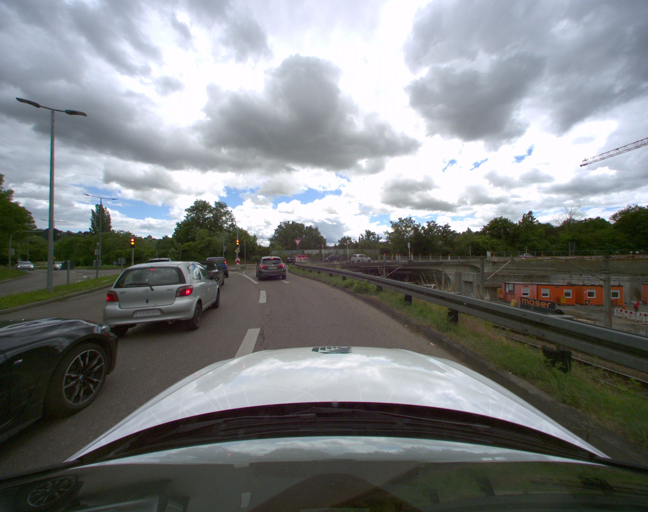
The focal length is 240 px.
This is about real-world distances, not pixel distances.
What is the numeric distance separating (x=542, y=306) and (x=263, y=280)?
26255 millimetres

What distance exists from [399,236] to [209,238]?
136ft

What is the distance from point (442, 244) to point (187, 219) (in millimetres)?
60446

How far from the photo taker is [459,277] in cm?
4350

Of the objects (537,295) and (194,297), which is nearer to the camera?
(194,297)

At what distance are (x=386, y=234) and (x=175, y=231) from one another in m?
49.8

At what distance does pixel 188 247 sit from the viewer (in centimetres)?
4425

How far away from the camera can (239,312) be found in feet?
22.2

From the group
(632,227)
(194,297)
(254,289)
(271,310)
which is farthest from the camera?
(632,227)

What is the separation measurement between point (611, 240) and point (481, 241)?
27805 mm

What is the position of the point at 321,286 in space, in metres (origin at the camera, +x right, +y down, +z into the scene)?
(-0.35, 1.56, 12.07)

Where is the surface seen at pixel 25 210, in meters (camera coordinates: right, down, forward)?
(-27.44, -3.96, 21.96)

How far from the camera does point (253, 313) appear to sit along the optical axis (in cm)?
659

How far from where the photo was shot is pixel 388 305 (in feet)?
22.3

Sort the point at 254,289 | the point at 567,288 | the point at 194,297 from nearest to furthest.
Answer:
the point at 194,297 < the point at 254,289 < the point at 567,288

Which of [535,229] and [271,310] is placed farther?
[535,229]

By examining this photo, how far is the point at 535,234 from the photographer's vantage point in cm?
6481

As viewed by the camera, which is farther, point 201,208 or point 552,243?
point 552,243

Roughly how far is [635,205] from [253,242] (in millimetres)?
87048

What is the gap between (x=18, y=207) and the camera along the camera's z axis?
21628 mm

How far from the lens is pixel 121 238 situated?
2450 inches

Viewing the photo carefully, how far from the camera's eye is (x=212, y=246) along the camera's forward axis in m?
45.1

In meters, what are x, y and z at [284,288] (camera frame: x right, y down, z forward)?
(-2.06, 1.59, 11.39)
